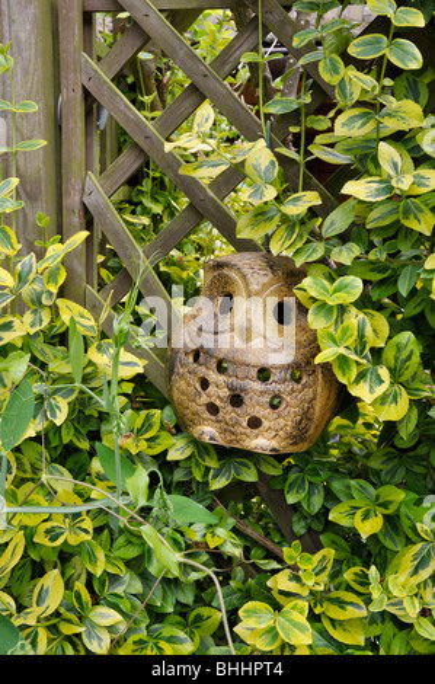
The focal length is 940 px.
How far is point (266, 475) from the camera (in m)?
1.108
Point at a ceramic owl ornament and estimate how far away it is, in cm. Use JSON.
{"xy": [250, 360], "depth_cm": 96.3}
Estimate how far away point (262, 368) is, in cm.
98.2
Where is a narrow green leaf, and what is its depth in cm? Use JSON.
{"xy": [160, 549], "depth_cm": 87.9}
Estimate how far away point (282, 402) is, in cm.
97.0
